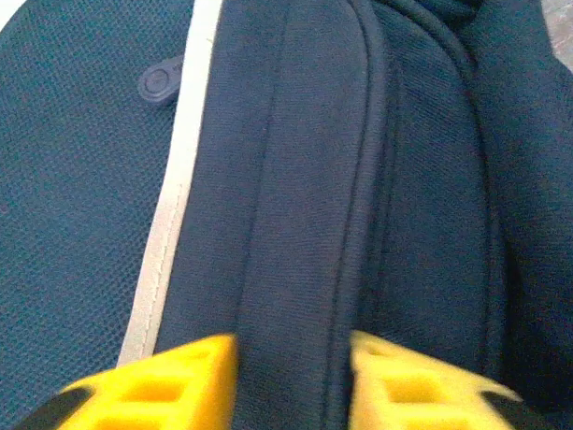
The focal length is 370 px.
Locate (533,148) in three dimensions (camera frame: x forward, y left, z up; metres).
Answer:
(0.100, -0.067, 0.018)

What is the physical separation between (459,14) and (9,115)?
0.160 m

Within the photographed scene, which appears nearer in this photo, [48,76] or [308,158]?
[308,158]

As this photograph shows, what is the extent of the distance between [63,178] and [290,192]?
0.078 meters

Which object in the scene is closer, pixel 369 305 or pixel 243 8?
pixel 369 305

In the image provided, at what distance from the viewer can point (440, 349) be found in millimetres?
101

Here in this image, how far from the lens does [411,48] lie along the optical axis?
0.391 ft

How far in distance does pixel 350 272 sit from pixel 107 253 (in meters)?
0.077

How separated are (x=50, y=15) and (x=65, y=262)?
9.3 cm

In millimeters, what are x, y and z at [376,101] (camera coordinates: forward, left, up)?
(92, -22, 28)

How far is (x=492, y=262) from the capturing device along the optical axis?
11.0 centimetres

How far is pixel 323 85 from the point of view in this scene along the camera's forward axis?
0.101 meters

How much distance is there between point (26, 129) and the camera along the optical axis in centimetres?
12.4

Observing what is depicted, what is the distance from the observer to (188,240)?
110 millimetres

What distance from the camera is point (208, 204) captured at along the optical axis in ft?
0.360

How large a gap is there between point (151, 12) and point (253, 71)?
0.168 ft

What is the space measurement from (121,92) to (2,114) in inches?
1.71

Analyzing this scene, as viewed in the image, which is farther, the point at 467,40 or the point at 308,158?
the point at 467,40

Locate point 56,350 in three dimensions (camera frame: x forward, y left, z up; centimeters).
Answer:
(10.8, 7.0, -4.1)

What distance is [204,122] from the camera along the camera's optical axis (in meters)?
0.115

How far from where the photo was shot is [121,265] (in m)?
0.112
